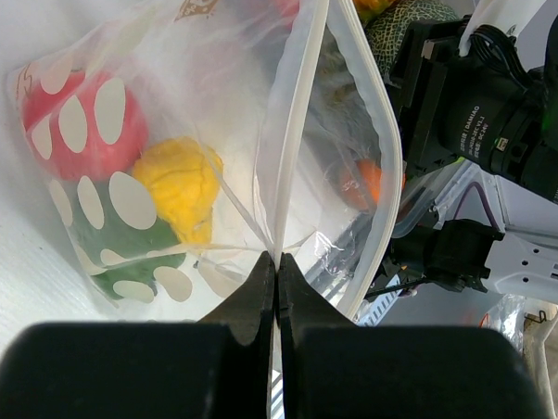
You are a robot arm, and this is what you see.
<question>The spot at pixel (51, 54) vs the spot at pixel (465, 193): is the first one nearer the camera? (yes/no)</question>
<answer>yes</answer>
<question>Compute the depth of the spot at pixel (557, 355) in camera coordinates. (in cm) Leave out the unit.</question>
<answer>105.1</answer>
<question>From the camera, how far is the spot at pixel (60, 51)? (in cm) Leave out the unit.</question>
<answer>27.5</answer>
